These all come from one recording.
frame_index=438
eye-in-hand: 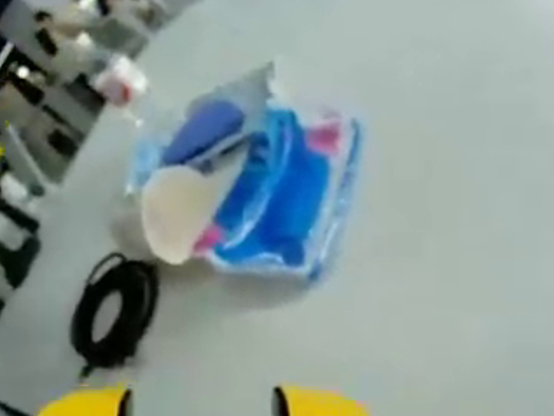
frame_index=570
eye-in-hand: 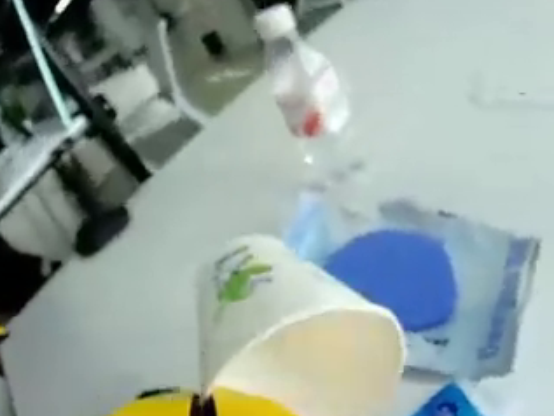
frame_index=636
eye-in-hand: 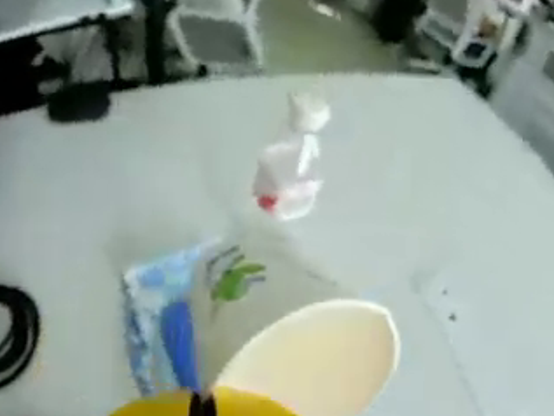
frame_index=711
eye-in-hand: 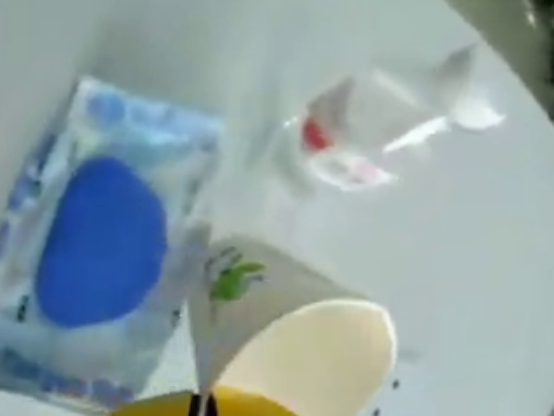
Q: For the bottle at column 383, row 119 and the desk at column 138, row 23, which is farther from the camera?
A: desk
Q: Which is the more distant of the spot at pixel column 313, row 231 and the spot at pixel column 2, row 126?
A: spot at pixel column 313, row 231
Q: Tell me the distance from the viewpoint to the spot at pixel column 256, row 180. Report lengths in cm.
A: 26.8
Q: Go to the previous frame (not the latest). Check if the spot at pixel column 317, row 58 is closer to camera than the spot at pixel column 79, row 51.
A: no
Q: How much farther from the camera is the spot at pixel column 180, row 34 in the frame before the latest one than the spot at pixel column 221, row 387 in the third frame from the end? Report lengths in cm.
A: 123.8
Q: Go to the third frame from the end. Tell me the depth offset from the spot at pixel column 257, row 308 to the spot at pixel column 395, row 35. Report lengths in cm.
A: 49.8
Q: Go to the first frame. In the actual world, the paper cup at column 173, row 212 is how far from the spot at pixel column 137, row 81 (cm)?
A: 27.1
